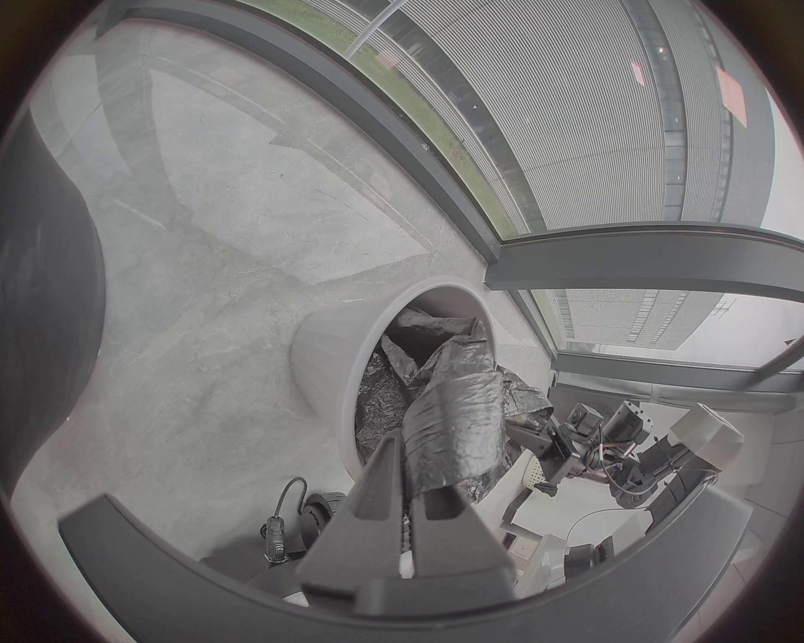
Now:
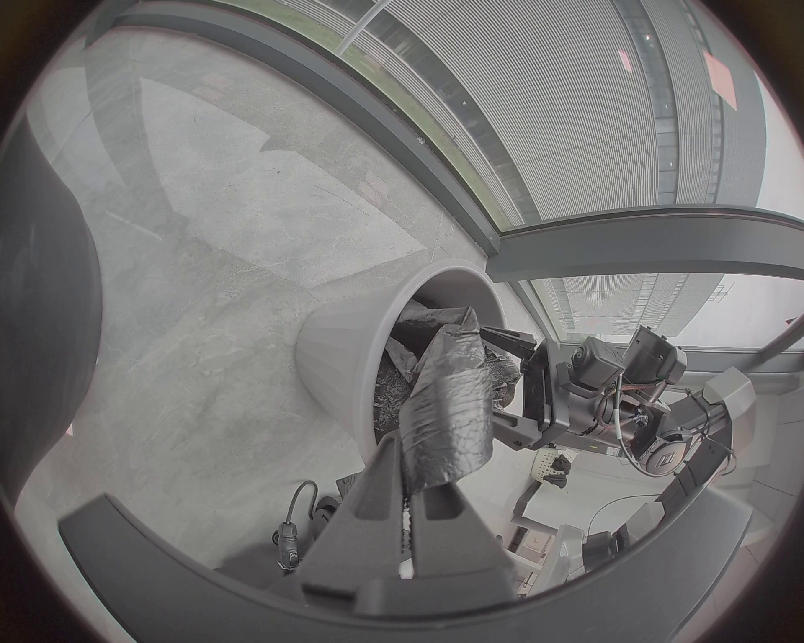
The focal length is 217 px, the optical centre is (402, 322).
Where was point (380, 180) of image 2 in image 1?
[383, 185]
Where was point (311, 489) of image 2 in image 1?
[301, 485]
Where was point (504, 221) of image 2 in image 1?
[509, 227]
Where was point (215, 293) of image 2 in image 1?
[215, 293]
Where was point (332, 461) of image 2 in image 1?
[322, 460]
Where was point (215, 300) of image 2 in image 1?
[215, 299]
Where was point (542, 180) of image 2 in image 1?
[546, 191]
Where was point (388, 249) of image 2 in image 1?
[387, 254]
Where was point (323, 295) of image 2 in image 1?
[321, 298]
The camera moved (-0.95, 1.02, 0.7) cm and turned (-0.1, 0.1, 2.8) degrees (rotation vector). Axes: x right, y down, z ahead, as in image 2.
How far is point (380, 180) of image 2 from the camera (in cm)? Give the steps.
Same point in image 1: (383, 185)
Lens distortion: too large to triangulate
Estimated depth ≈ 40.5 cm
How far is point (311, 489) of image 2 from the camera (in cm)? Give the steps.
Same point in image 1: (301, 485)
Lens distortion: too large to triangulate
Estimated depth ≈ 31.8 cm
